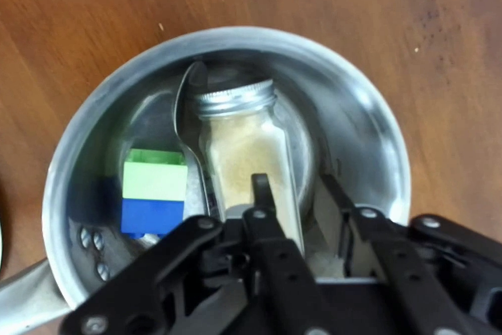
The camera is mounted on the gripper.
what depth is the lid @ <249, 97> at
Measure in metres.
From where the picture was taken, the lid @ <249, 97> is about 0.167 metres away.
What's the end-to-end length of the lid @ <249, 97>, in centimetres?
The physical length of the lid @ <249, 97> comes to roughly 3.7 centimetres.
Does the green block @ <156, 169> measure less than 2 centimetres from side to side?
no
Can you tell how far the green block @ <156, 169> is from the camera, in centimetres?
The distance between the lens and the green block @ <156, 169> is 18.0 centimetres.
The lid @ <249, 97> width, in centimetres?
The breadth of the lid @ <249, 97> is about 1.2 centimetres.
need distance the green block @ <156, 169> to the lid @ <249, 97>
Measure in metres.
From the green block @ <156, 169> to the lid @ <249, 97> it is 0.058 metres.
